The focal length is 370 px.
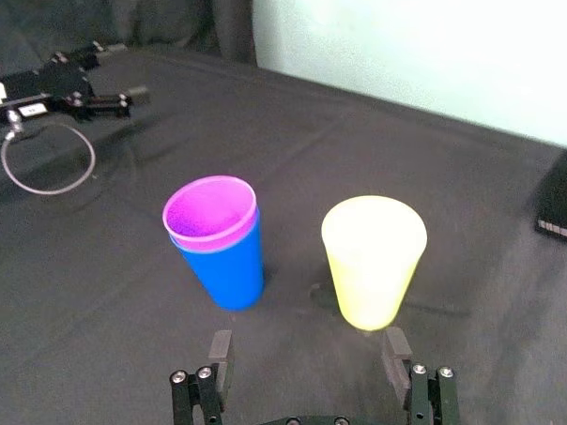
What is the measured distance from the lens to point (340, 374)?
249mm

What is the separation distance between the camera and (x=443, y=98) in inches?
29.41

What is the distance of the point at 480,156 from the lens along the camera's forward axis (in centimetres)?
40.9

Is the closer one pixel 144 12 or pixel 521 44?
pixel 521 44

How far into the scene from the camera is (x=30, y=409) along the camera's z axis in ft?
0.836

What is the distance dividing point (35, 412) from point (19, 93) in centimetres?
29.0

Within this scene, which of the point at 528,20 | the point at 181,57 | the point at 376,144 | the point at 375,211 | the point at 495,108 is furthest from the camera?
the point at 181,57

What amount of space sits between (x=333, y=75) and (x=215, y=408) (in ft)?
2.922

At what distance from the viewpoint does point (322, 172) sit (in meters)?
0.422

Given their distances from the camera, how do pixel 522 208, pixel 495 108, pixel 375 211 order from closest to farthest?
1. pixel 375 211
2. pixel 522 208
3. pixel 495 108

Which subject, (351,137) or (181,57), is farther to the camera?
(181,57)

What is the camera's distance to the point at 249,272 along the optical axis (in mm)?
270

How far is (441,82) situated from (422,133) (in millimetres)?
352

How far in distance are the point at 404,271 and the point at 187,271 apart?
0.651 ft

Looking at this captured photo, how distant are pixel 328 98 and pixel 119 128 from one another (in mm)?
317

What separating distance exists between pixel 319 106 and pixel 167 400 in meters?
0.424

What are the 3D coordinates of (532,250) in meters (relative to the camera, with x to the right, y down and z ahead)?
(0.210, 0.032, 0.307)

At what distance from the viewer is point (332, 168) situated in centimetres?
42.4

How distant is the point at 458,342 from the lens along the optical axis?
256mm

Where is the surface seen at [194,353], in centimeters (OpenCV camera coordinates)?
(-6.6, 10.5, 27.3)

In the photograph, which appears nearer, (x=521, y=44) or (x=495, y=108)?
(x=521, y=44)

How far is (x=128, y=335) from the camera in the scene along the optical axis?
291 millimetres

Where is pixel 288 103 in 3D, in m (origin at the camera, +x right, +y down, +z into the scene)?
(0.008, -0.163, 0.556)
